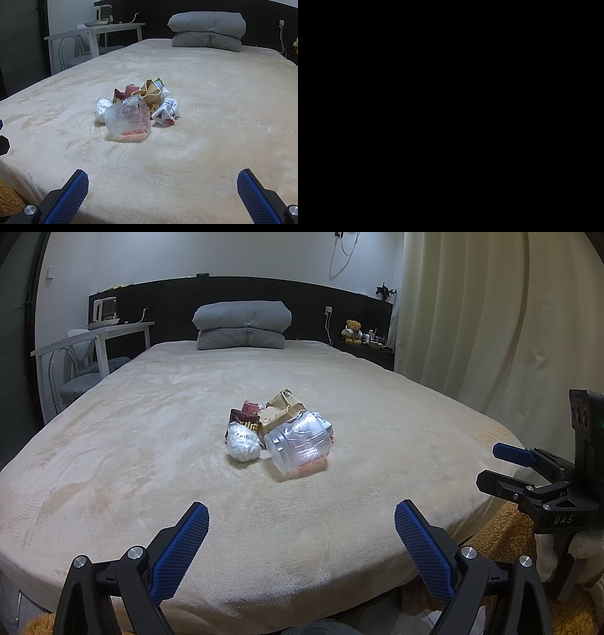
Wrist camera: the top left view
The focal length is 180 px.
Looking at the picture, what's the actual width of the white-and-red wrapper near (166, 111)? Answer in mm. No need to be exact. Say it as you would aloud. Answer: forty-four millimetres
